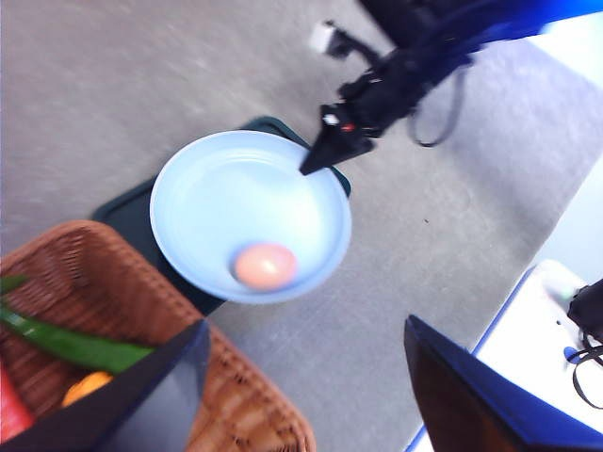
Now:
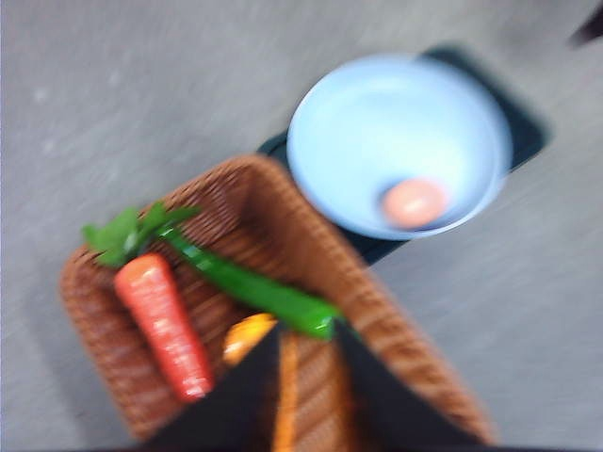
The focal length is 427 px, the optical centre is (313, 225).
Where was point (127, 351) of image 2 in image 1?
out of view
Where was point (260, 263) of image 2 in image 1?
[98, 325]
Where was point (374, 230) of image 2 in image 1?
[211, 279]
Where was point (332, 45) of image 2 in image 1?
[164, 118]
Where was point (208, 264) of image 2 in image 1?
[38, 331]
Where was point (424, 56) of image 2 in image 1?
[249, 127]
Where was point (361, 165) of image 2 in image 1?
[198, 222]
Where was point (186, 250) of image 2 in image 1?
[10, 318]
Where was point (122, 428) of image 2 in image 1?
out of view
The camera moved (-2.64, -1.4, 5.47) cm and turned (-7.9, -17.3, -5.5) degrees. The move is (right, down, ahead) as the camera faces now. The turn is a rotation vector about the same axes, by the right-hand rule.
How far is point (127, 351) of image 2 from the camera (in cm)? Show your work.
Match in image 1: out of view, so can't triangulate
Depth ≈ 32.3 cm
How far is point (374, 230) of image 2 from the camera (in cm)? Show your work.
Match in image 1: (211, 279)
Lens distortion: small
Corrected for the turn = (211, 279) rotated by (7.9, 17.3, 5.5) degrees = (340, 215)
Parallax in x = 340 - 374 = -34 px
Pixels from centre = 340 - 313 = 27 px
Depth = (focal length × move right - pixels from centre × move ahead) / parallax = (427 × (-2.64) - 27 × 5.47) / (-34) = (-1127.28 - 147.69) / (-34) = -1274.97 / (-34) = 37.5 cm
